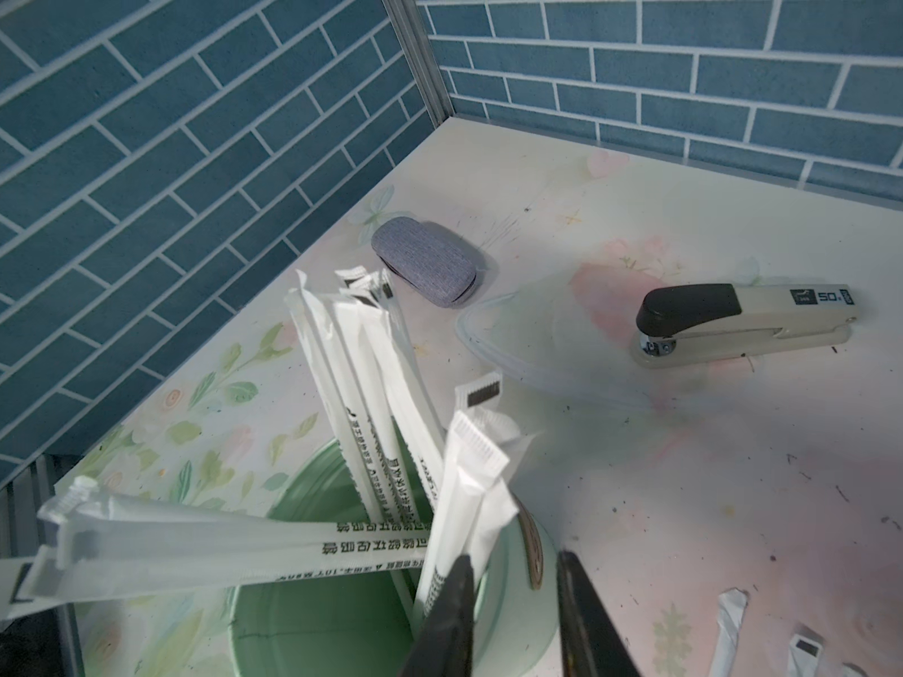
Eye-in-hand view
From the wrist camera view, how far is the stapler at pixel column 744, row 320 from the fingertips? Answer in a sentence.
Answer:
The stapler at pixel column 744, row 320 lies roughly 0.26 m from the fingertips.
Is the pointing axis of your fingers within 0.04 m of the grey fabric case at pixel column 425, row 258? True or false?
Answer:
false
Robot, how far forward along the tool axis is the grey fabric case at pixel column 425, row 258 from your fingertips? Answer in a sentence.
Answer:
The approach-axis offset between the TCP and the grey fabric case at pixel column 425, row 258 is 0.34 m.
